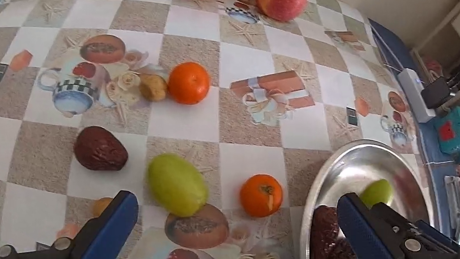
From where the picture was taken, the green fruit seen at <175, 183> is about 15.6 cm away.
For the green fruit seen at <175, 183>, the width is 4.8 cm.
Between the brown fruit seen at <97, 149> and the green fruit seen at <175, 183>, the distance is 6.3 cm.
